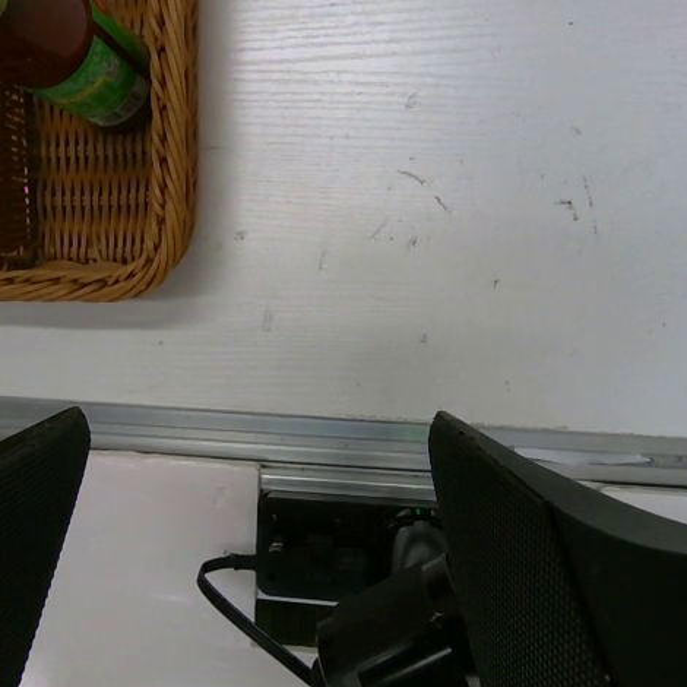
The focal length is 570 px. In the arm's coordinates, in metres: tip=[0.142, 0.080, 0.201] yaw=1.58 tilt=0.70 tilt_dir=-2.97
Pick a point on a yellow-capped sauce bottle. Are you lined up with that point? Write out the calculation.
Yellow-capped sauce bottle: at (62, 50)
Going straight down, the gripper lands at: (315, 324)
Error right in the image: about -0.096 m
Error up in the image: about 0.122 m
Image right, in the arm's axes = (cos(yaw), sin(yaw)) = (cos(1.58), sin(1.58)) = (-0.009, 1.000)
Image up, in the arm's axes = (-sin(yaw), cos(yaw)) = (-1.000, -0.009)
Move = error right * image right + error up * image up = -0.096 * (-0.009, 1.000) + 0.122 * (-1.000, -0.009) = (-0.121, -0.097) m
New position = tip + move = (0.142, 0.080) + (-0.121, -0.097) = (0.021, -0.017) m
Distance to move = sqrt((-0.121)^2 + (-0.097)^2) = 0.155 m
Lined up (within 0.02 m)? 0.155 >= 0.02, so no
